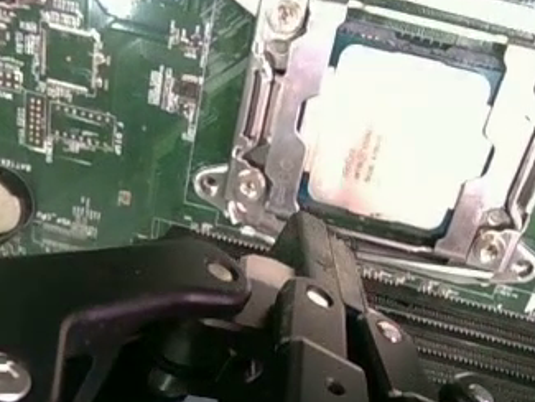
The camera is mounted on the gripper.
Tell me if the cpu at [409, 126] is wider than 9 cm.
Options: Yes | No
No
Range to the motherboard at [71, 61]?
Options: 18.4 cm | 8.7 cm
18.4 cm
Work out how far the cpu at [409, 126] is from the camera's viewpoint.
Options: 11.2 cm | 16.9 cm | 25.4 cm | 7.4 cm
16.9 cm
